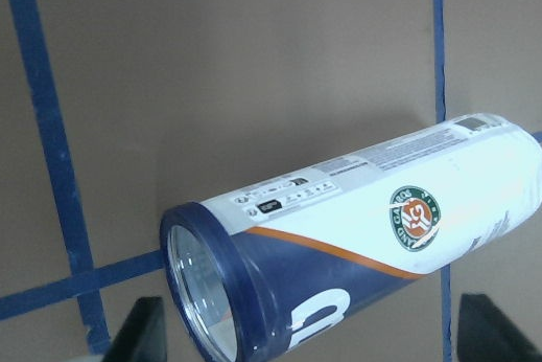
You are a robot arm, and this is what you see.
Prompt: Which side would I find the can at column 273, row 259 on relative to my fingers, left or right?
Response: Left for the can at column 273, row 259.

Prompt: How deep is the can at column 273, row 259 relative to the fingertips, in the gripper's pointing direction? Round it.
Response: The can at column 273, row 259 is 1 inch ahead.

